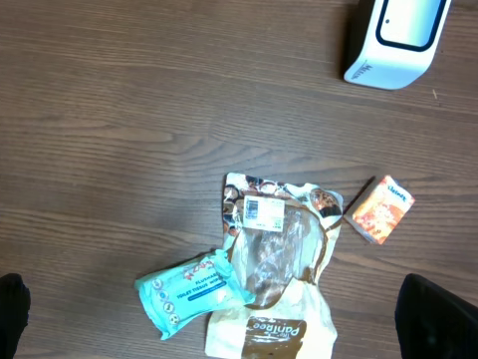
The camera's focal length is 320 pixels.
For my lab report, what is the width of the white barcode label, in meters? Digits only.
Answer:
0.049
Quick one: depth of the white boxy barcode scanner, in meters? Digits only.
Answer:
0.380
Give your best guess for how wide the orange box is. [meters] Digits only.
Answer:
0.055
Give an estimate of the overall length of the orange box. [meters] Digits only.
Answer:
0.078
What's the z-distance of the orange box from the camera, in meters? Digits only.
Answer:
0.403
